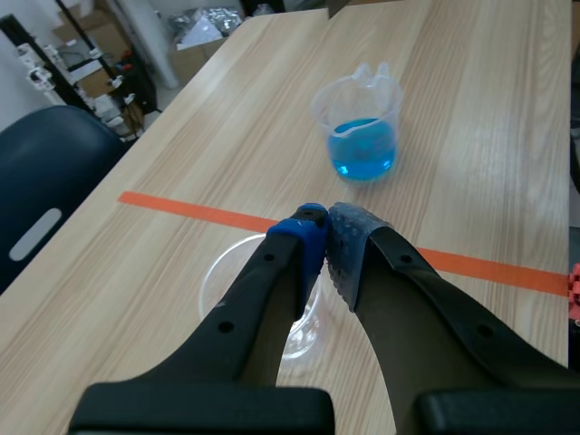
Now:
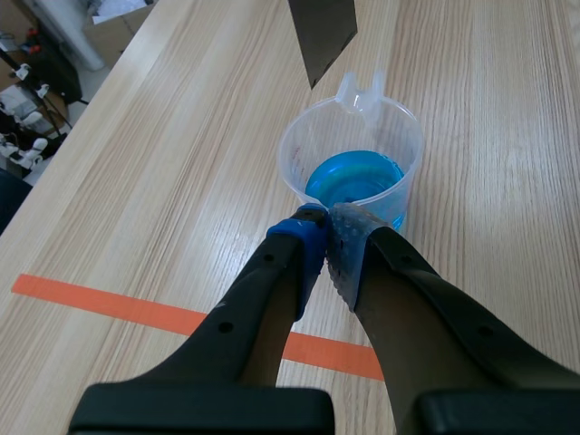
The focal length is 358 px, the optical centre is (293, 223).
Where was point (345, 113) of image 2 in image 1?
[359, 87]
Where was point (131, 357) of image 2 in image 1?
[196, 238]
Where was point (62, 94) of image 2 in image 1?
[144, 103]
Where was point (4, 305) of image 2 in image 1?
[113, 208]
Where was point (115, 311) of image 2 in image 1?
[188, 213]
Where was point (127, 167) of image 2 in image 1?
[205, 130]
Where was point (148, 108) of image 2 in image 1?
[224, 95]
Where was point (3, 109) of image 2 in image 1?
[94, 112]
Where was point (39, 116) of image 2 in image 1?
[121, 120]
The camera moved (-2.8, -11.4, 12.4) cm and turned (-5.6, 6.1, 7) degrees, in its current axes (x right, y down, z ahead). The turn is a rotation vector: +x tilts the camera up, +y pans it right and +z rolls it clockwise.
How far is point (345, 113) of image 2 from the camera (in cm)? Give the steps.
Same point in image 1: (359, 87)
Lens distortion: small
Without the rotation = (359, 87) rotated by (5.6, -6.1, -7) degrees = (303, 42)
Parallax in y = 42 - 113 = -71 px
Pixels from centre = 42 - 223 = -181 px
Depth = (focal length * move down - pixels from centre * move ahead) / parallax = (358 * (-11.4) - (-181) * 12.4) / (-71) = (-4081.2 - (-2244.4)) / (-71) = -1836.8 / (-71) = 25.9 cm
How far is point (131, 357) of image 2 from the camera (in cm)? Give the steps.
Same point in image 1: (196, 238)
Lens distortion: small
Without the rotation = (196, 238) rotated by (5.6, -6.1, -7) degrees = (154, 217)
Parallax in y = 217 - 357 = -140 px
Pixels from centre = 217 - 223 = -6 px
Depth = (focal length * move down - pixels from centre * move ahead) / parallax = (358 * (-11.4) - (-6) * 12.4) / (-140) = (-4081.2 - (-74.4)) / (-140) = -4006.8 / (-140) = 28.6 cm
